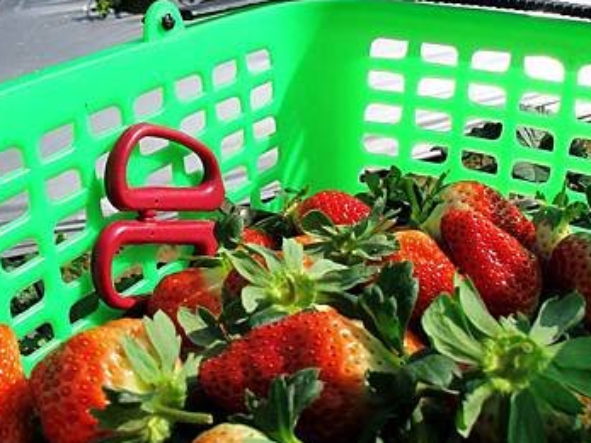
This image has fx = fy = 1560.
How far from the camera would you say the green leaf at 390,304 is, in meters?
~0.36 meters
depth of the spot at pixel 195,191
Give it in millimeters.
~443 millimeters
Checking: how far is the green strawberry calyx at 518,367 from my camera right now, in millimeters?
~345 millimeters
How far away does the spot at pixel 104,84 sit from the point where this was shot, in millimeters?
~424 millimeters
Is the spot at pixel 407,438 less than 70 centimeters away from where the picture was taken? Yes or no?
yes
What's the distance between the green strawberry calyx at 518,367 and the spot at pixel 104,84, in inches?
~6 inches
